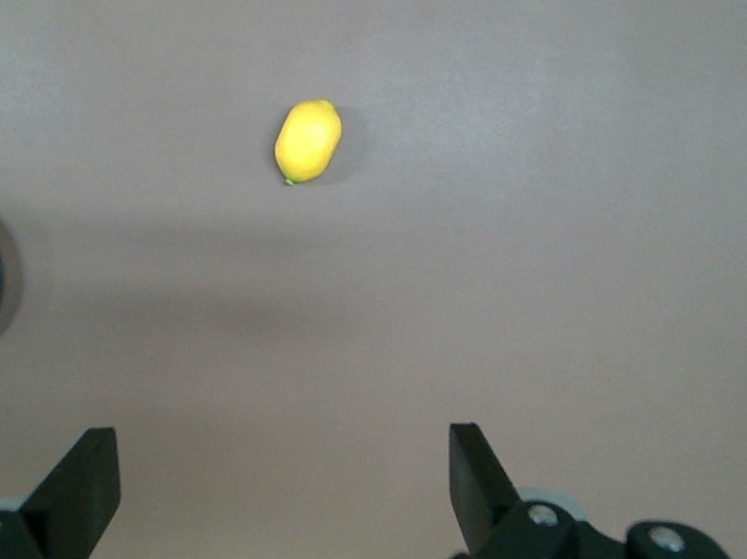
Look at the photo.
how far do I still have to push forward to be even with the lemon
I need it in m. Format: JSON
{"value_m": 0.391}
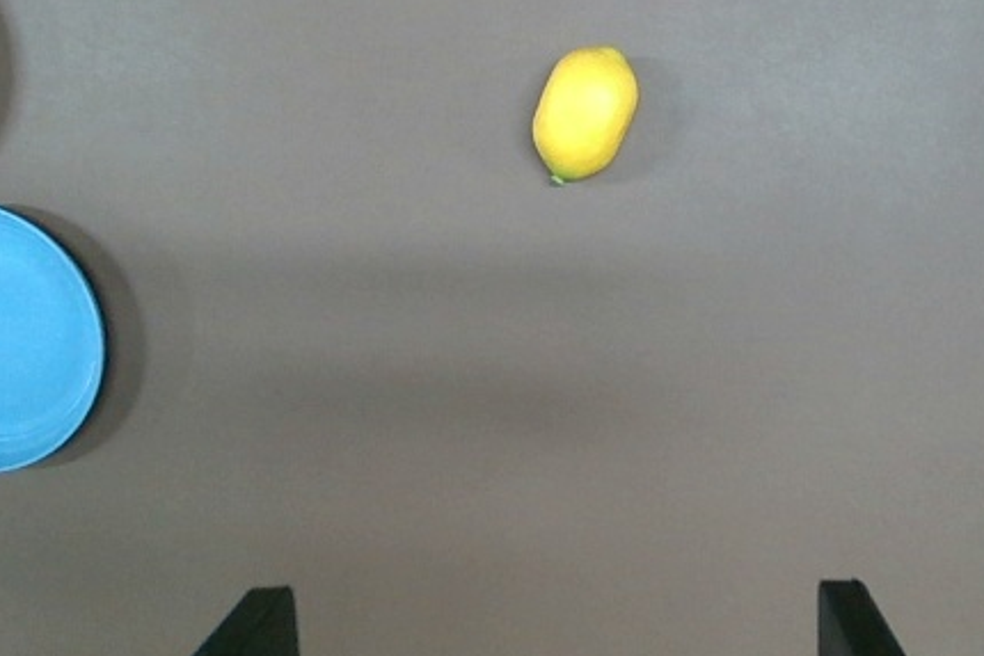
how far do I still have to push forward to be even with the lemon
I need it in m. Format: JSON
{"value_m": 0.383}
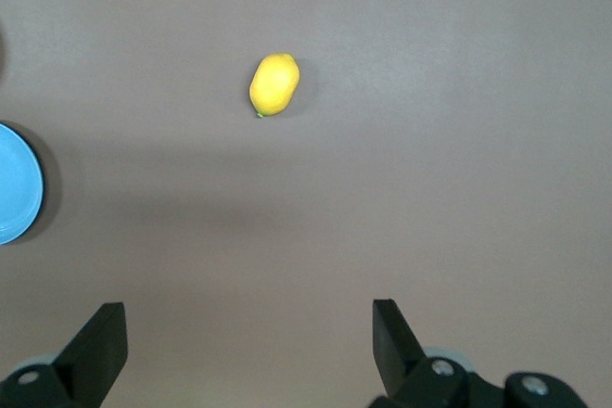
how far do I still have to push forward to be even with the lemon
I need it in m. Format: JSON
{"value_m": 0.387}
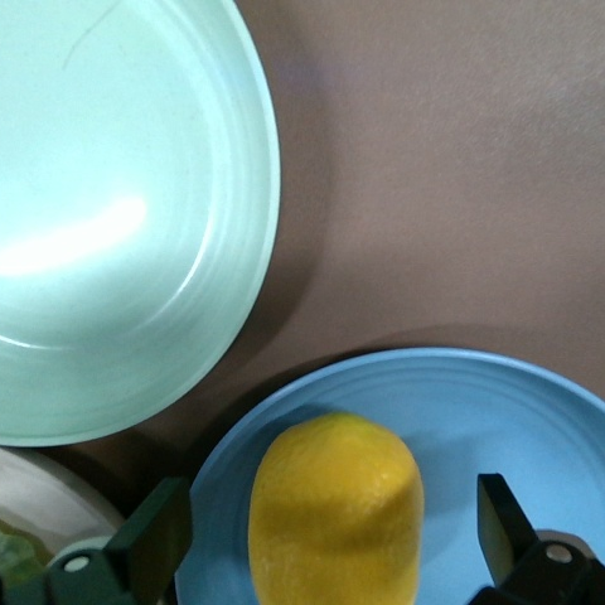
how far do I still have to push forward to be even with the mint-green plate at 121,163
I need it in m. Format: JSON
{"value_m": 0.013}
